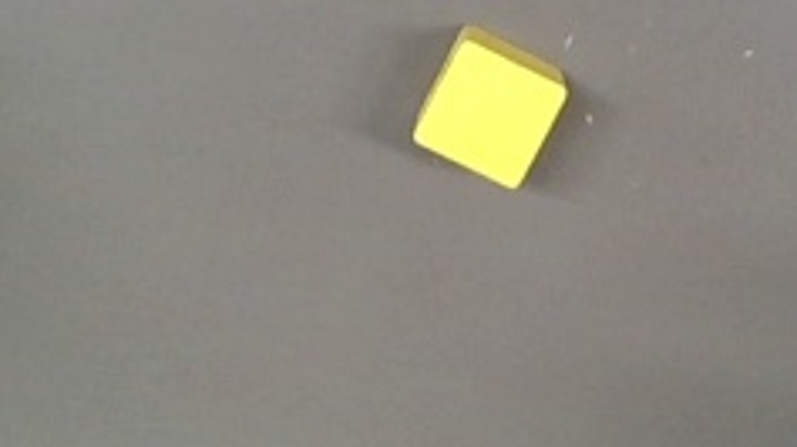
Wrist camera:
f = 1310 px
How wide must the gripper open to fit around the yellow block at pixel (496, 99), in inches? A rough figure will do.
2 in
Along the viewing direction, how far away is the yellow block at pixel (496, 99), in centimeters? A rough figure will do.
55 cm
